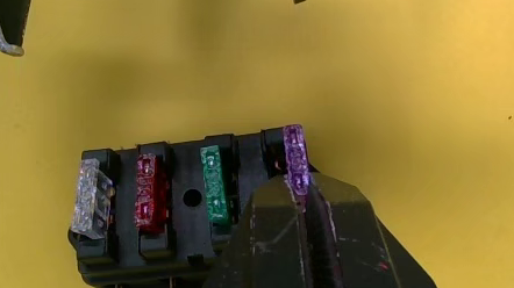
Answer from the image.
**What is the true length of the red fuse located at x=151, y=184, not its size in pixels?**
0.020 m

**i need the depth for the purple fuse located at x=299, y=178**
0.100 m

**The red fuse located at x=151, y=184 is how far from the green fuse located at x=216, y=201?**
0.017 m

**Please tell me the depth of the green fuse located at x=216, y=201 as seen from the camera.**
0.113 m

